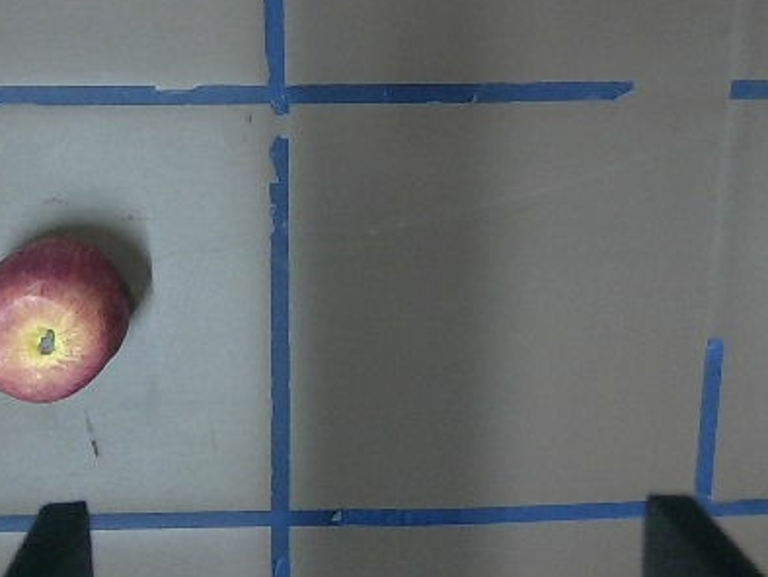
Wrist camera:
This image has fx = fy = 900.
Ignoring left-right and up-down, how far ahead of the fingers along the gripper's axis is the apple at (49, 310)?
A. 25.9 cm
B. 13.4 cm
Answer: A
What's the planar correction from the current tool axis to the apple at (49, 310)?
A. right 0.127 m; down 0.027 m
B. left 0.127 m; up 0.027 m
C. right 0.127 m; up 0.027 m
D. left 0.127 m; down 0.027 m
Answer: D
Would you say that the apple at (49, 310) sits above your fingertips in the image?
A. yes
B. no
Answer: A
